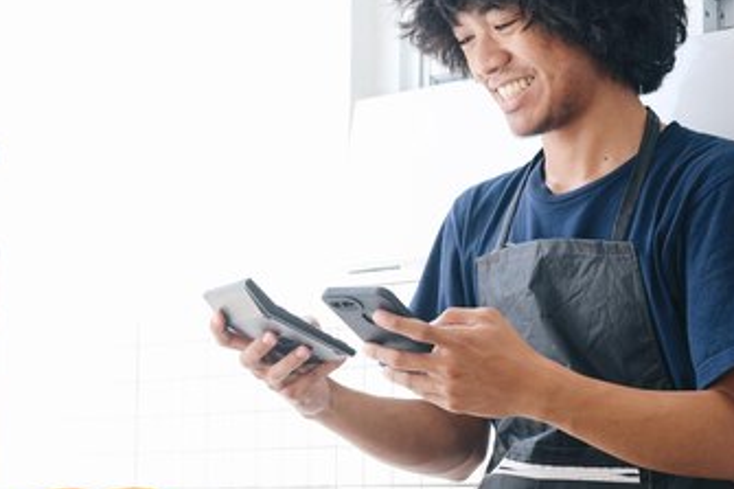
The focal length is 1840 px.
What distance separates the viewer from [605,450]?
6.73ft

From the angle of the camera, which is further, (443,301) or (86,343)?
(86,343)

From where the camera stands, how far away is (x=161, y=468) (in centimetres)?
308

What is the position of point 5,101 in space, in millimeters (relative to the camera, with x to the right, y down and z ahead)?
(-672, -265, 3413)

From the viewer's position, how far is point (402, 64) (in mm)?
2960

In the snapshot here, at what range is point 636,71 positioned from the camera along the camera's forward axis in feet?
7.65

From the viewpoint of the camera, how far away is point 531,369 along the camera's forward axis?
196 centimetres

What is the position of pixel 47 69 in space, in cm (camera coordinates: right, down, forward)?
(-58, -32, 335)

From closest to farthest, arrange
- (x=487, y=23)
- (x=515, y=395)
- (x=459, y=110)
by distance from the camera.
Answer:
(x=515, y=395), (x=487, y=23), (x=459, y=110)

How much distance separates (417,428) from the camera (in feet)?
7.97

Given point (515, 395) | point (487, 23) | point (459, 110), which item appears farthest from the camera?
point (459, 110)

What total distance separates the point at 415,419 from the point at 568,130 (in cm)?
43

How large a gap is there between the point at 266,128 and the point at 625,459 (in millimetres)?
1151

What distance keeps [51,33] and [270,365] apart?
139 cm

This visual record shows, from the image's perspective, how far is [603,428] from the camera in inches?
78.8

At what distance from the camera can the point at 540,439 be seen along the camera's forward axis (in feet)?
7.34

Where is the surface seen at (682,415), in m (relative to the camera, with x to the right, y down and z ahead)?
(0.34, 0.19, 2.01)

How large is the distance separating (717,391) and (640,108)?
0.44 m

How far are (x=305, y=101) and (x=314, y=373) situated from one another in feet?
2.83

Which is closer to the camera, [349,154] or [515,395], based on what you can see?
[515,395]

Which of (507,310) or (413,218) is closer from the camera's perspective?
(507,310)

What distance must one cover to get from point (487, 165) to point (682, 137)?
1.49ft

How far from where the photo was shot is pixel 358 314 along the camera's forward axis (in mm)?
1872
